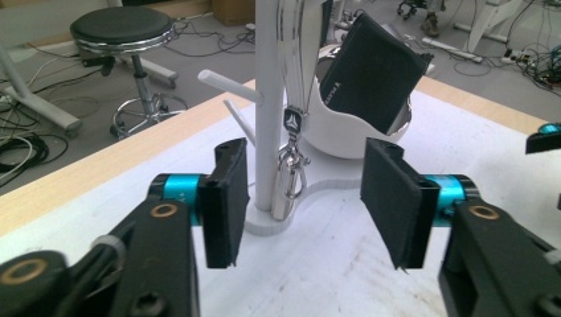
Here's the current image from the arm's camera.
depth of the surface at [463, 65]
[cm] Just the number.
212.3
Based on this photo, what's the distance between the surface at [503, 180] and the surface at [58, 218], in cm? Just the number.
49.0
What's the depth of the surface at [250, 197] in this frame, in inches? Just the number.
11.3
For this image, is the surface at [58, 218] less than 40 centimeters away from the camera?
yes
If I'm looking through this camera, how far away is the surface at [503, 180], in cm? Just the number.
35.1
